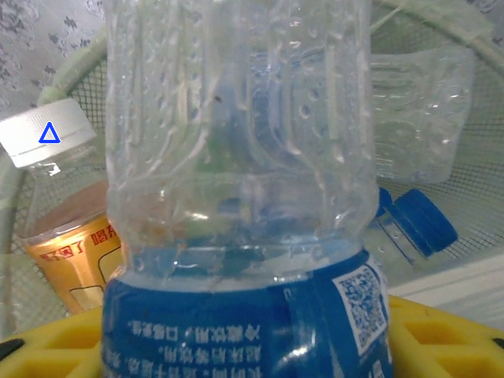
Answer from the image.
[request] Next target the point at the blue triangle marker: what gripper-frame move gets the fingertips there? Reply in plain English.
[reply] 8.7 centimeters to the left, 3.9 centimeters up and 5.7 centimeters forward to get there.
